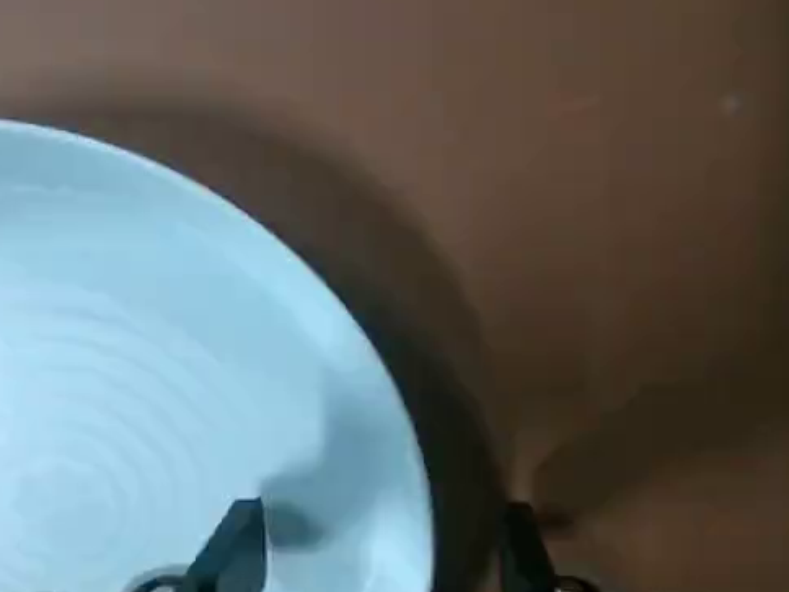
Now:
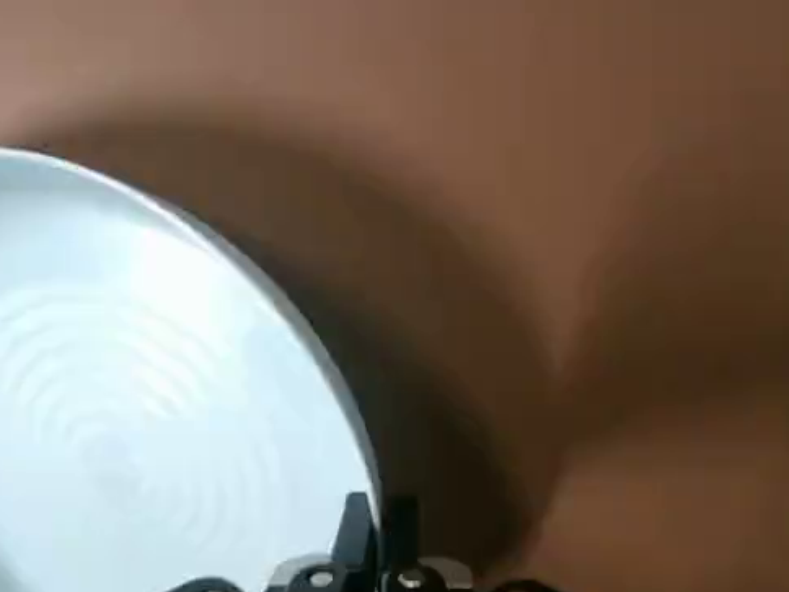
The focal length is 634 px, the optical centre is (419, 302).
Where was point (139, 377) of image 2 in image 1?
out of view
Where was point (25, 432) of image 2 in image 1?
out of view
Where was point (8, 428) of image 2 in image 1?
out of view
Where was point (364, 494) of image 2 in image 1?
on the gripper
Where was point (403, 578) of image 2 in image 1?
on the gripper
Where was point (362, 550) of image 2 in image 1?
on the gripper
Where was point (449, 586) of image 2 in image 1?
on the gripper
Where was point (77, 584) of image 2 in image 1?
out of view
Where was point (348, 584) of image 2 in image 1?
on the gripper
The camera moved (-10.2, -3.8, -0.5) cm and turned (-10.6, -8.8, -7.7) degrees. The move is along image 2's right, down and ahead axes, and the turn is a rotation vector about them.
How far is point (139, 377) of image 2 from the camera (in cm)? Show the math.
In image 1: out of view, so can't triangulate
Depth by eye ≈ 17.2 cm
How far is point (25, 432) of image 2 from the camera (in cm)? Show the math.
In image 1: out of view, so can't triangulate
Depth by eye ≈ 18.9 cm
